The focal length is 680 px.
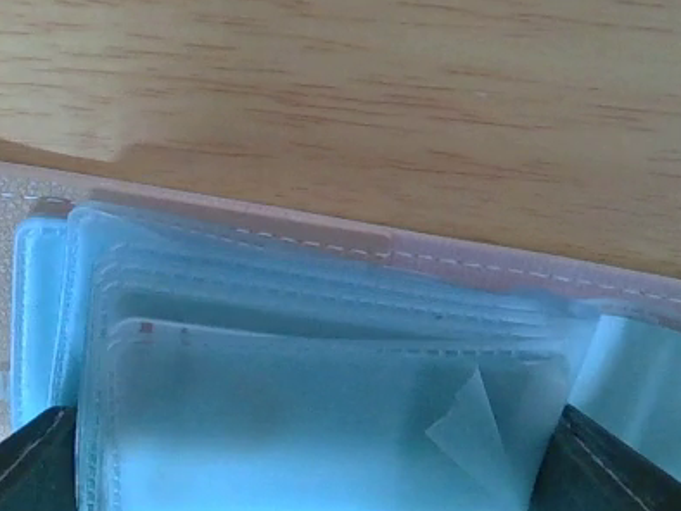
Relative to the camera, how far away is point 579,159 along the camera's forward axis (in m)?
0.084

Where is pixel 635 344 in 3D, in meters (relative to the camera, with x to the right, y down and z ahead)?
(0.039, 0.012, 0.093)

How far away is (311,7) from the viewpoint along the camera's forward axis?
2.99 inches

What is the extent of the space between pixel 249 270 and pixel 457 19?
1.53 inches

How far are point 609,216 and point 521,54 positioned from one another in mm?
24

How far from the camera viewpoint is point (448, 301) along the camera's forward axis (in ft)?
0.289

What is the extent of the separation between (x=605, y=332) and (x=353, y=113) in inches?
1.75

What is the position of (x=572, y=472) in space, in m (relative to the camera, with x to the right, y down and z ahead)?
(0.026, 0.024, 0.078)

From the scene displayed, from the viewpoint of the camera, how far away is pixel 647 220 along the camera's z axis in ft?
0.287

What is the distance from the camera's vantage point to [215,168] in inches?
3.32

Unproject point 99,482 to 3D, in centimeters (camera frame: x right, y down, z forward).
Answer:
(-3.1, 2.9, 8.9)

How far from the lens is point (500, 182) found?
8.5 centimetres

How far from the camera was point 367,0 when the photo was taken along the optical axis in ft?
0.248

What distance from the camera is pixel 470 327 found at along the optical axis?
0.088m

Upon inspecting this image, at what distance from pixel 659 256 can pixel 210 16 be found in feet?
0.210

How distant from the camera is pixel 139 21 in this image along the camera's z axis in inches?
3.00

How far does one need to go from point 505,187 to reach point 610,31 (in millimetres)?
22

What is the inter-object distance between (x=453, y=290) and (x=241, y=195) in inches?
1.17
